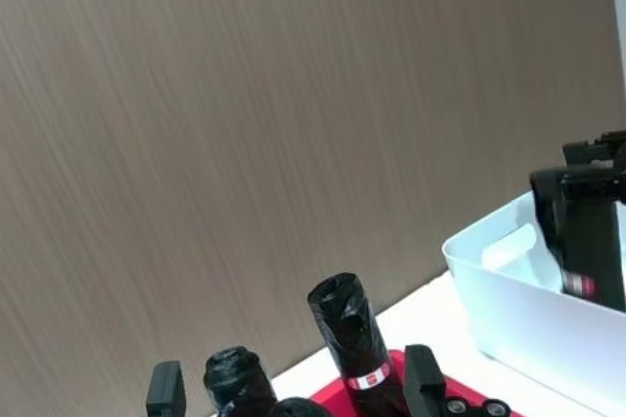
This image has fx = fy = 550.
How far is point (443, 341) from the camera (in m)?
0.580
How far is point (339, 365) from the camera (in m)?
0.416
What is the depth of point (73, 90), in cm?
48.7
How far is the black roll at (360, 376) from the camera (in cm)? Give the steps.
Physical span ≈ 3.8 cm
Edges: (344, 383), (391, 364)
Span in pixels = √((391 − 344)² + (383 − 364)²) = 51 px
Distance from the camera = focal length × physical span / span in pixels = 550 × 3.8 / 51 = 41.0 cm
